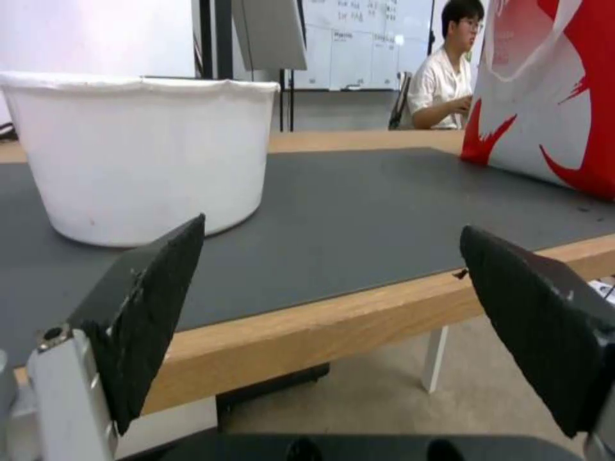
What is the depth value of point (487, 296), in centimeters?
10.7 cm.
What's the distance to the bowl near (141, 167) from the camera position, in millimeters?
217 mm.
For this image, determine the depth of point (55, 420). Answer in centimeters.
5.9 cm.
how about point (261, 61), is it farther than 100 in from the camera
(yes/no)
No.
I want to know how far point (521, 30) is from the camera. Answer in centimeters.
41.8 cm.
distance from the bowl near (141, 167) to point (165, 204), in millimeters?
27 mm.
